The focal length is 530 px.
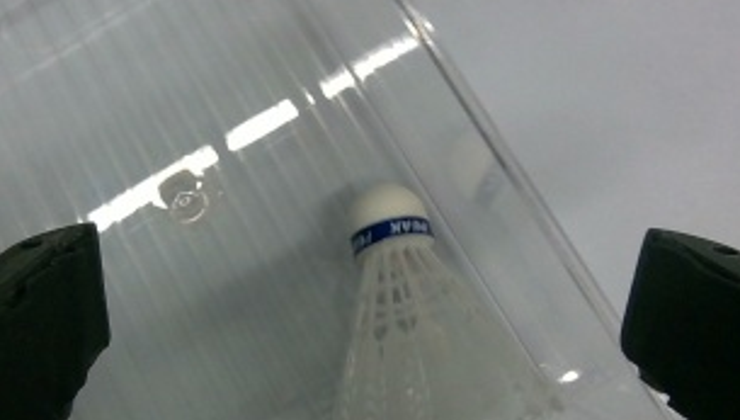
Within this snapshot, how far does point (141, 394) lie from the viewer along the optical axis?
17.5 cm

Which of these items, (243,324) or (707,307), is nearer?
(707,307)

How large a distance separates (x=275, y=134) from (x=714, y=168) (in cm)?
15.4

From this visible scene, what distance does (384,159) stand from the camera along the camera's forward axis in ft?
0.628

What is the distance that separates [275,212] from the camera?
187 mm

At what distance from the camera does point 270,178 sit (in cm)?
18.8

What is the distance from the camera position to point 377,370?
180 millimetres

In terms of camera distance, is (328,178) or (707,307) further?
(328,178)

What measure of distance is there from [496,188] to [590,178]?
3.3cm

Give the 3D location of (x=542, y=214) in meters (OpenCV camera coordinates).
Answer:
(0.059, 0.002, 0.191)

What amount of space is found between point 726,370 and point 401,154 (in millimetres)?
129

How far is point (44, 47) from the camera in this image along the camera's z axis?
191 millimetres

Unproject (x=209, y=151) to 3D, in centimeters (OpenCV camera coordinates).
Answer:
(-5.9, -2.1, 18.9)

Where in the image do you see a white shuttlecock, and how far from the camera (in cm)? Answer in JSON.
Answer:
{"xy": [401, 324], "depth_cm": 18.2}

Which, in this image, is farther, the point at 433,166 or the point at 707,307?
the point at 433,166

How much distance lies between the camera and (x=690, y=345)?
0.266ft

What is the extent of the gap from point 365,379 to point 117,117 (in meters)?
0.131

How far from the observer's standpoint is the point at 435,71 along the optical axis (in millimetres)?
197
